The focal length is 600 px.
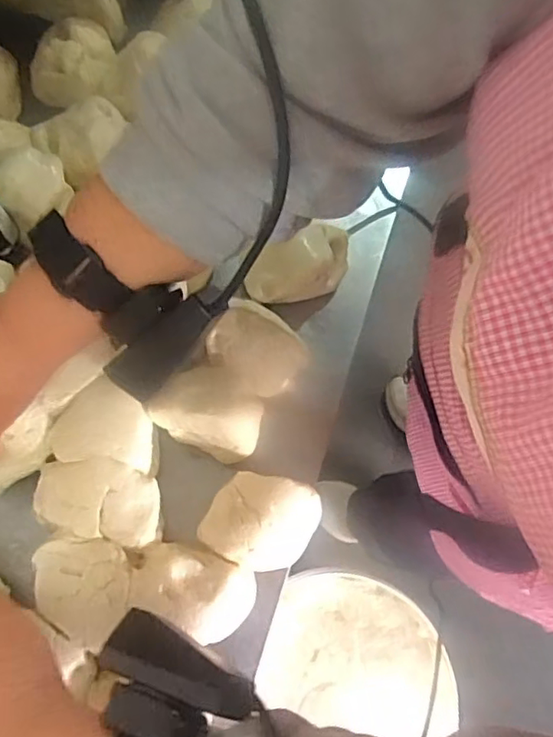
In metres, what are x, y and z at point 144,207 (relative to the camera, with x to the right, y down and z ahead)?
(-0.062, -0.075, 0.276)

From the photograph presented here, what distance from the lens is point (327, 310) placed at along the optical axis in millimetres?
470

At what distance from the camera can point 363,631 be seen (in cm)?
81.1

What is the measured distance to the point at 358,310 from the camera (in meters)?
0.477

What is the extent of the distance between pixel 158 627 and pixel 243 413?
0.132 metres

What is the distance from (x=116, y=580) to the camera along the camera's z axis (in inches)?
13.69

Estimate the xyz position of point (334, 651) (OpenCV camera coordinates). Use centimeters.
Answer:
(7.3, 36.9, 80.4)

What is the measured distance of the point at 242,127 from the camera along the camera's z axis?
0.825 ft

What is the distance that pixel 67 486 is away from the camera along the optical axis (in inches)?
14.42

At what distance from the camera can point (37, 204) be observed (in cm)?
43.7

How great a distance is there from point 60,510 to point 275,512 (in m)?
0.130

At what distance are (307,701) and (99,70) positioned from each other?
754 millimetres

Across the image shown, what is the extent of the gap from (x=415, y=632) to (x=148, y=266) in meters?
0.691

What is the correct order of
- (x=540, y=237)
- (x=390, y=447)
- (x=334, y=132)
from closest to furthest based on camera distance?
(x=540, y=237) → (x=334, y=132) → (x=390, y=447)

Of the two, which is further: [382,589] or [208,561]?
[382,589]

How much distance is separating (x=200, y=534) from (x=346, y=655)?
1.715ft

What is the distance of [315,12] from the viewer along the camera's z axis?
0.730 ft

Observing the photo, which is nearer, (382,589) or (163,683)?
(163,683)

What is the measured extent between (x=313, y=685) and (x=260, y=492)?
1.738 ft

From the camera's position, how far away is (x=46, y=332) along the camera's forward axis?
30.5cm

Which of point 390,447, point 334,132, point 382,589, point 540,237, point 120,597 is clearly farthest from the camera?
point 390,447

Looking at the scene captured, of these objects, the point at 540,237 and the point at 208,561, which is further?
the point at 208,561

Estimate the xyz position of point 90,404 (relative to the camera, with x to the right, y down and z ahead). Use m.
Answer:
(-0.121, 0.023, 0.383)
